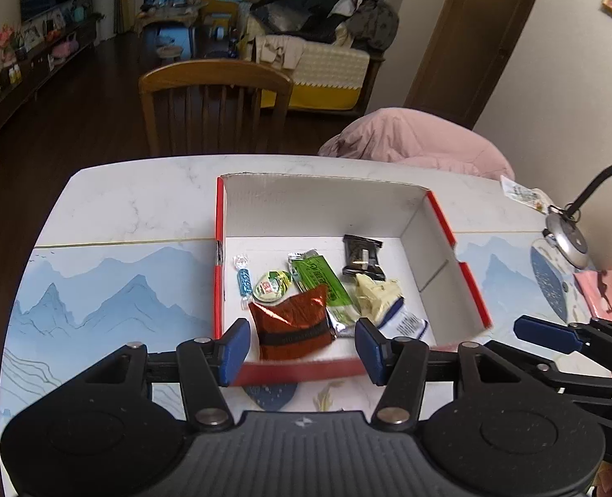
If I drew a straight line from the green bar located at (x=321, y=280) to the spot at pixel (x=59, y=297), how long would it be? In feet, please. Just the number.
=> 1.1
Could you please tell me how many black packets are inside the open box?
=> There is one black packet in the box.
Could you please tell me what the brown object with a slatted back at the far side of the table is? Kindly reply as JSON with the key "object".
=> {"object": "wooden chair"}
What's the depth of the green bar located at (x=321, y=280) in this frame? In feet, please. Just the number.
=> 1.2
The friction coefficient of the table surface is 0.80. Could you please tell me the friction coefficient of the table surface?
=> It is 0.80.
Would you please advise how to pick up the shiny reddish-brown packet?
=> Grip it gently, without crushing it.
